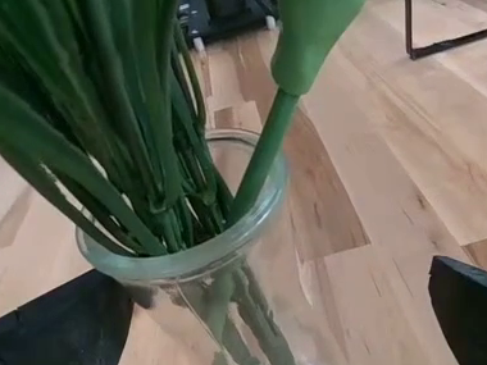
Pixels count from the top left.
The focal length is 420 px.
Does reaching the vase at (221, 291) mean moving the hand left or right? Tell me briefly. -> Left, as far as I can tell.
